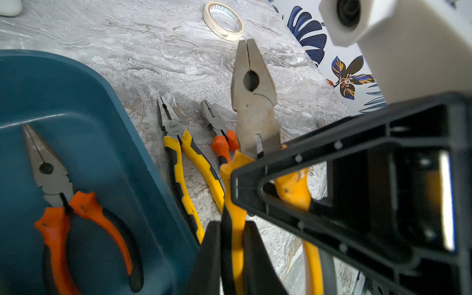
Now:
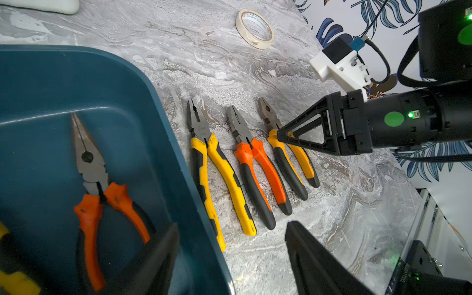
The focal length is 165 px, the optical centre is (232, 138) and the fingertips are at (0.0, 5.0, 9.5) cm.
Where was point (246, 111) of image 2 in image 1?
[220, 104]
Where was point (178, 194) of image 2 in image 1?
[151, 194]
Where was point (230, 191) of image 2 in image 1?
[209, 185]
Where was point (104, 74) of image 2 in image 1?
[55, 78]
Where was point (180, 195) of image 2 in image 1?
[152, 195]
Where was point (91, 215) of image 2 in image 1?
[56, 228]
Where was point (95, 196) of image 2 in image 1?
[59, 208]
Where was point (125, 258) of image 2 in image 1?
[99, 266]
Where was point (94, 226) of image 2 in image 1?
[60, 238]
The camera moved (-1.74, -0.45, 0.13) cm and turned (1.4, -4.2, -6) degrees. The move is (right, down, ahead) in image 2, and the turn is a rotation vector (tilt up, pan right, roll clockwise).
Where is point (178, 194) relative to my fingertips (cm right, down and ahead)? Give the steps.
In image 1: (151, 194)
Lens distortion: small
Without the rotation = (151, 194) rotated by (-1.4, 4.2, 6) degrees = (160, 189)
Shift in x = 160 - 178 = -18 px
Pixels from centre = 160 - 232 = -72 px
Depth = (focal length * move right - pixels from centre * move ahead) / shift = (165 * (-1.74) - (-72) * 0.13) / (-18) = (-287.1 - (-9.36)) / (-18) = -277.74 / (-18) = 15.4 cm
Right of the camera ≈ -5.0 cm
Down from the camera ≈ 4.9 cm
From the fingertips = (right, down, depth) - fingertips = (-5.0, 4.9, 15.4) - (0.0, 5.0, 9.5) = (-5.0, -0.1, 5.9) cm
Would the fingertips close on that exact spot? no
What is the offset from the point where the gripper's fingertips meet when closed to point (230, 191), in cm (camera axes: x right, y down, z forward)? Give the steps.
In image 1: (209, 185)
Lens distortion: small
Without the rotation = (209, 185) rotated by (-1.4, 4.2, 6) degrees = (216, 187)
Shift in x = 216 - 230 = -14 px
Pixels from centre = 216 - 232 = -16 px
Depth = (focal length * move right - pixels from centre * move ahead) / shift = (165 * (-1.74) - (-16) * 0.13) / (-14) = (-287.1 - (-2.08)) / (-14) = -285.02 / (-14) = 20.4 cm
Right of the camera ≈ -0.2 cm
Down from the camera ≈ 6.1 cm
From the fingertips = (right, down, depth) - fingertips = (-0.2, 6.1, 20.4) - (0.0, 5.0, 9.5) = (-0.2, 1.1, 10.9) cm
Would the fingertips close on that exact spot? no
